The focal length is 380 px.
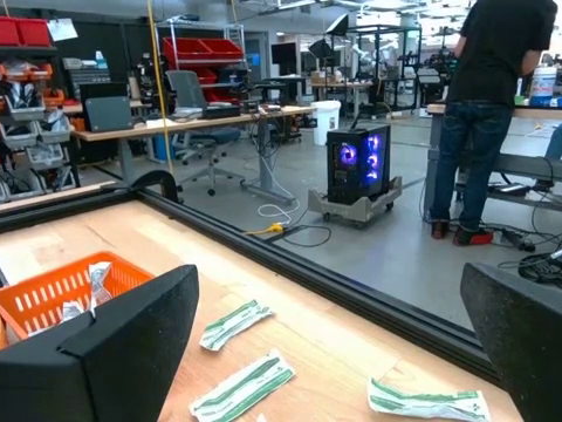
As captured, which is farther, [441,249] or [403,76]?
[403,76]

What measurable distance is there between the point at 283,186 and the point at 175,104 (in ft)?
3.574

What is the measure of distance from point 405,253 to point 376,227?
371 mm

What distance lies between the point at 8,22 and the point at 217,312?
2.098 meters

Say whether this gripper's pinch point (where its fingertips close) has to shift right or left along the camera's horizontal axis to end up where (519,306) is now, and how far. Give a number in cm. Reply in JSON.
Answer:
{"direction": "right", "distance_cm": 3.9}

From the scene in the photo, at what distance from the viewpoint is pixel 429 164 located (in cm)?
237.6

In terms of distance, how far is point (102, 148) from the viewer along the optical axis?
3.293 metres

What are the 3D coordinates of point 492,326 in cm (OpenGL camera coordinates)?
(5.1, -2.8, -9.0)

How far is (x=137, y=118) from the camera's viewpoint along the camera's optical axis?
2.334 meters

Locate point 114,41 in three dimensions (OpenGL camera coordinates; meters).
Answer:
(-1.598, 1.624, -3.650)

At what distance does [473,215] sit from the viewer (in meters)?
2.032

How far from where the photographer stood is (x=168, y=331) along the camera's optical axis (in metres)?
0.087

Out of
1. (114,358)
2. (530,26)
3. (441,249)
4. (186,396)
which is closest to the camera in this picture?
(114,358)

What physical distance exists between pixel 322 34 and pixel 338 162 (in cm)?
296.4

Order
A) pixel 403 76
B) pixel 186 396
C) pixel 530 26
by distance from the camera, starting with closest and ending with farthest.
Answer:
pixel 186 396 → pixel 530 26 → pixel 403 76

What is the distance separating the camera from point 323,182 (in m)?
3.339

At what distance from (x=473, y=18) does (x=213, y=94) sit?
2.435m

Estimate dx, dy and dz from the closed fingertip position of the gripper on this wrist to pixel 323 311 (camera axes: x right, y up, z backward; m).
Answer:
(0.032, -0.088, -0.293)

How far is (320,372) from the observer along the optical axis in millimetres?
319

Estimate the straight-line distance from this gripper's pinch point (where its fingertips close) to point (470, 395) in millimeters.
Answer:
223

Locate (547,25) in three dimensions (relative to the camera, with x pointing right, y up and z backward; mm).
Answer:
(1160, 808, -1596)

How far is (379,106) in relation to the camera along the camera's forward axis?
175.07 inches

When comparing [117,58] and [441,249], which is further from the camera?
[117,58]

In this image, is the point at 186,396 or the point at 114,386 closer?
the point at 114,386

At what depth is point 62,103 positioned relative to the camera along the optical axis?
2.086 meters

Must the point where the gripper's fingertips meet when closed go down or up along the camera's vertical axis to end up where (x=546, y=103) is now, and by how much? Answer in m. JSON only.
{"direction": "up", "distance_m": 0.499}

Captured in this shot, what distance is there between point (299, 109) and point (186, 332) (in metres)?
2.717
